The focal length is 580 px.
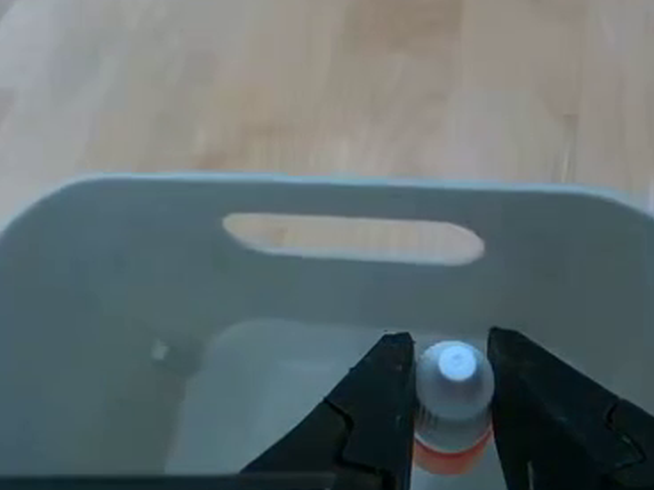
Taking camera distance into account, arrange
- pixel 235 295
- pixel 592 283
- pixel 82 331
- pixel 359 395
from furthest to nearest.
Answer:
1. pixel 235 295
2. pixel 82 331
3. pixel 592 283
4. pixel 359 395

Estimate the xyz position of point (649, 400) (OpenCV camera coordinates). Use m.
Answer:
(0.059, 0.029, 0.099)

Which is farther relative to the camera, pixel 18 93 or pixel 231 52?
pixel 18 93

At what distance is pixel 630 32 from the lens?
18.6cm

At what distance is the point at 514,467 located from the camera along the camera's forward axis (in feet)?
0.280

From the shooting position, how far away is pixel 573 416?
68 mm

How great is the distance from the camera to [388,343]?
9.8cm

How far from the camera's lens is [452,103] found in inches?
7.70

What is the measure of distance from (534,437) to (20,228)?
10.1 cm

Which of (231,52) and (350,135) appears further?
(231,52)

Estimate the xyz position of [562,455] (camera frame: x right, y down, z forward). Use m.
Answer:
(0.029, 0.026, 0.067)

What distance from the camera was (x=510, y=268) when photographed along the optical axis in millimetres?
114

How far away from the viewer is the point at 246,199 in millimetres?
114

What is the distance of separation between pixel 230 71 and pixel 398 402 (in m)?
0.184

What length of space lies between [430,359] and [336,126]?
13.0 centimetres

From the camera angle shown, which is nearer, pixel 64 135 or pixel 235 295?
pixel 235 295

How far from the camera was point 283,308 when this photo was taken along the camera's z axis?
168 mm

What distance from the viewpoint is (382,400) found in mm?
76

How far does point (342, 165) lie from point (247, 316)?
0.061 metres

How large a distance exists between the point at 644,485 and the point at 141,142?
0.700 feet

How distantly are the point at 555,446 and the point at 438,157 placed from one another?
0.132m

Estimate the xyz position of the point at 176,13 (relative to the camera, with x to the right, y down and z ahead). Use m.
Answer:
(-0.063, -0.099, 0.253)

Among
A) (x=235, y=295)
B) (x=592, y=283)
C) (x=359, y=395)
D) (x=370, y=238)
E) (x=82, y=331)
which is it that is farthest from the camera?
(x=370, y=238)
